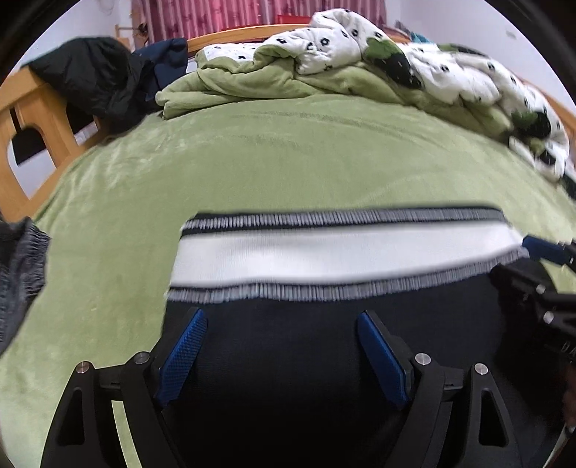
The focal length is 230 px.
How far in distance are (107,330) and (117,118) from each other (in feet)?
2.134

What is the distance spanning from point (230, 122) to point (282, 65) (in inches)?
10.34

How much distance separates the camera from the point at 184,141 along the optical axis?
14.99 inches

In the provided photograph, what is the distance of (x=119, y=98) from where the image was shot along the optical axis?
0.439m

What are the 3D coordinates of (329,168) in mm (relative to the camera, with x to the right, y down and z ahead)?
(51, -82, 273)

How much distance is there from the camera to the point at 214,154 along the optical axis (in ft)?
1.043

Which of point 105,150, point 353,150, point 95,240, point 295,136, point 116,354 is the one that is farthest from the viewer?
point 105,150

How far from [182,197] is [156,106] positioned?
24.53 inches

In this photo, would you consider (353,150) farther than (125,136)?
No

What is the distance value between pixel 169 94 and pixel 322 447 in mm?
774

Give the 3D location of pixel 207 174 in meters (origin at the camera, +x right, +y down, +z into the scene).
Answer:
(-0.106, -0.080, 0.280)

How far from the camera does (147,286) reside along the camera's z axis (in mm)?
165

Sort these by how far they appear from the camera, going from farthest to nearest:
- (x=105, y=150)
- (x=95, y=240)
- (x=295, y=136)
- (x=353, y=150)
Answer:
(x=105, y=150), (x=295, y=136), (x=353, y=150), (x=95, y=240)

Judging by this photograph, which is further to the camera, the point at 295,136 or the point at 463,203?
the point at 295,136

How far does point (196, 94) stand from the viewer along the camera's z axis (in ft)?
1.702

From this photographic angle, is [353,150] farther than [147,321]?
Yes

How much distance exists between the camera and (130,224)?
225mm

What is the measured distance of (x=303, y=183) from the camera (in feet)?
0.823

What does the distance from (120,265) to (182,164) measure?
18.6 centimetres

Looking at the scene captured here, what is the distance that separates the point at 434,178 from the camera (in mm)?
263

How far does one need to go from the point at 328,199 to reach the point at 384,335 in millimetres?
165

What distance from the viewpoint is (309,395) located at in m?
0.089

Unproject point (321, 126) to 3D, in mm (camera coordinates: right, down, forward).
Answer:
(60, -195, 376)
